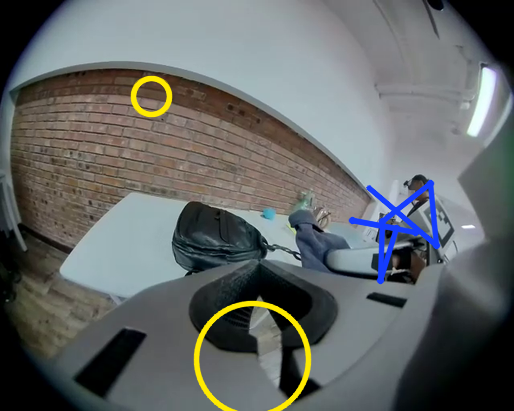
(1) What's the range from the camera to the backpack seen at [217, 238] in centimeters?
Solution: ~34.5 cm
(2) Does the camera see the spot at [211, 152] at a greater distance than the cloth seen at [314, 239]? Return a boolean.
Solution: true
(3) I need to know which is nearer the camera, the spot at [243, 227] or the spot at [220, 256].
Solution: the spot at [220, 256]
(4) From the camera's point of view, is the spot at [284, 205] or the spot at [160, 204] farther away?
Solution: the spot at [284, 205]
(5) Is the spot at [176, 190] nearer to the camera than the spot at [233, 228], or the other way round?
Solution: the spot at [233, 228]
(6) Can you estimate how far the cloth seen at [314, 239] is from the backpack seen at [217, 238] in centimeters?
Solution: ~28.7 cm
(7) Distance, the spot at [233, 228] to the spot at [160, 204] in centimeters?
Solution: ~48.5 cm
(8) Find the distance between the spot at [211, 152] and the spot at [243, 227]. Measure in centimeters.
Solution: ~48.6 cm
